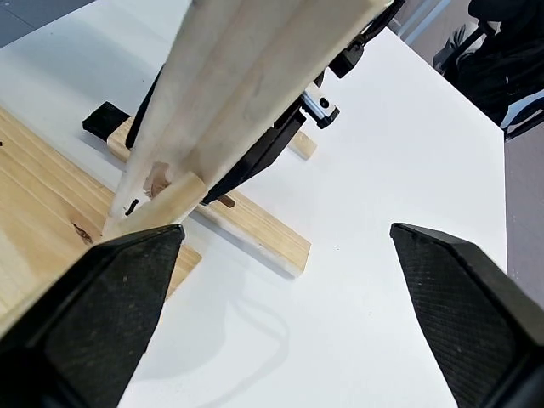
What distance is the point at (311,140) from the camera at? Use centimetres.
31.5
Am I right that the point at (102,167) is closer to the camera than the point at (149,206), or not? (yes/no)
no
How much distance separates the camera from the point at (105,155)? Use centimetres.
21.6
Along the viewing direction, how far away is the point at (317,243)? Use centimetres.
27.5
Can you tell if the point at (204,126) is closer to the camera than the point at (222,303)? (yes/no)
yes
